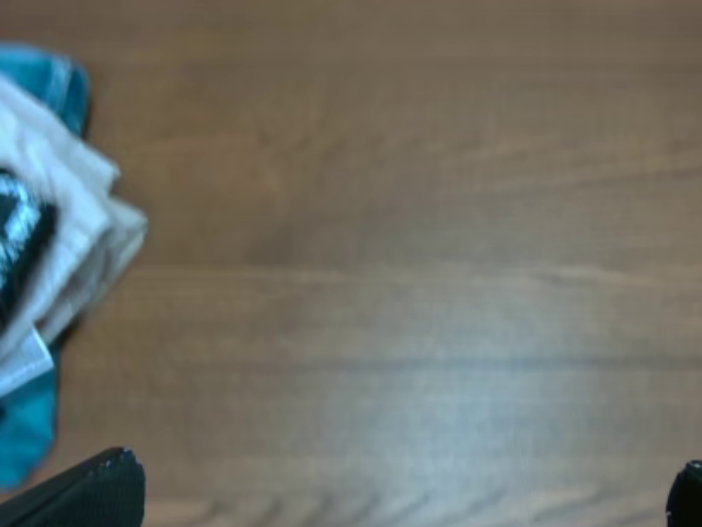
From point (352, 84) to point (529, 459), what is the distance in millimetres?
339

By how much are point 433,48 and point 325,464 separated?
373 mm

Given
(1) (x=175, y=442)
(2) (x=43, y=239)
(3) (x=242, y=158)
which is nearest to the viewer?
(2) (x=43, y=239)

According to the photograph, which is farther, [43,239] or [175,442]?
[175,442]

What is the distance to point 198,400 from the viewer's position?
1.256ft

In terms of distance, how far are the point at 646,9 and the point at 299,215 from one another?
0.409m

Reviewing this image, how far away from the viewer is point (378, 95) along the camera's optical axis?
0.491 m

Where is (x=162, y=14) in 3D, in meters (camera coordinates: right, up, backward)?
(-0.170, 0.227, -0.535)

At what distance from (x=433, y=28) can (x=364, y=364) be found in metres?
0.328

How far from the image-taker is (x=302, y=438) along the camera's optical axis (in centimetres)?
37.0

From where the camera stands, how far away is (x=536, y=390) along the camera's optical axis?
14.90 inches

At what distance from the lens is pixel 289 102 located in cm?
49.0

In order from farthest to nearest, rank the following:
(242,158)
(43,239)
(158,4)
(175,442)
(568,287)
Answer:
(158,4) → (242,158) → (568,287) → (175,442) → (43,239)

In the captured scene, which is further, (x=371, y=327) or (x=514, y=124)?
(x=514, y=124)

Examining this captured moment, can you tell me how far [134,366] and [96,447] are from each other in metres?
0.055

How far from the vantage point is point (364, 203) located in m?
0.446

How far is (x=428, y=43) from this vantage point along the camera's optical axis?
1.694ft

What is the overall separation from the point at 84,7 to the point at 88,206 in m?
0.271

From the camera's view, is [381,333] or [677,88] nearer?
[381,333]

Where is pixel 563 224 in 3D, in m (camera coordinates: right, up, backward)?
(0.171, 0.032, -0.434)

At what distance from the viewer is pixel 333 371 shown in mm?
389

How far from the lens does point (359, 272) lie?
16.54 inches

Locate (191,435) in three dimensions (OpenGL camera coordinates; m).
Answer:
(-0.103, -0.113, -0.374)
